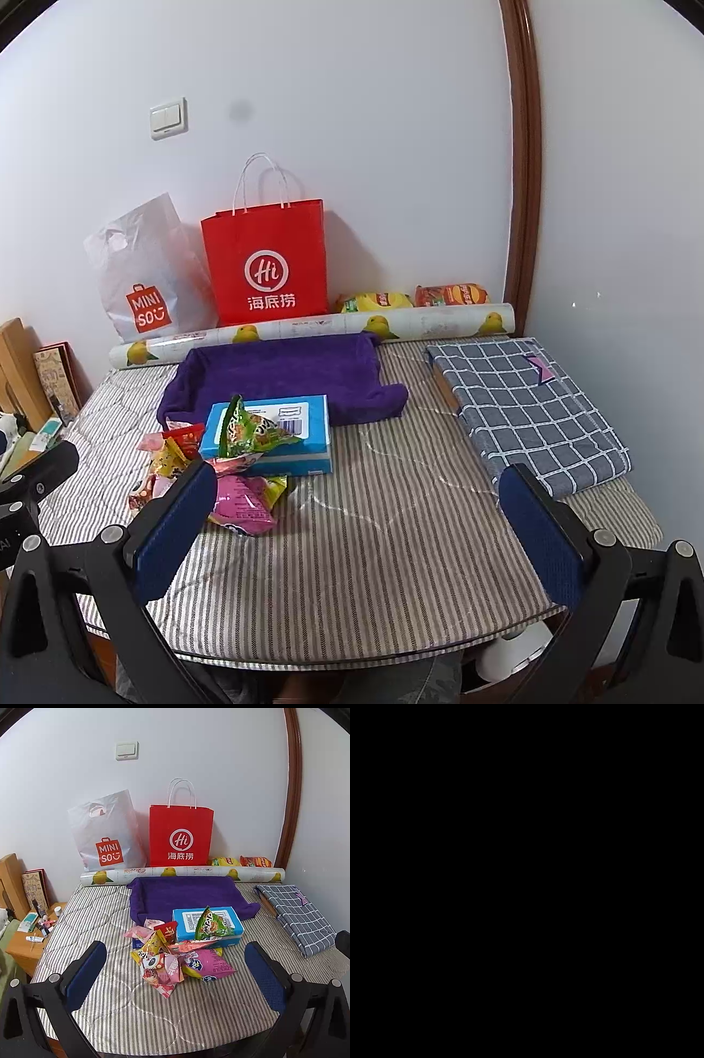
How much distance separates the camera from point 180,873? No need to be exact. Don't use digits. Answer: Fifty-nine centimetres
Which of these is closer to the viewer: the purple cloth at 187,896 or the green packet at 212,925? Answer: The green packet
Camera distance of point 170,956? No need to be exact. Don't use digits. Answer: Twenty-six centimetres
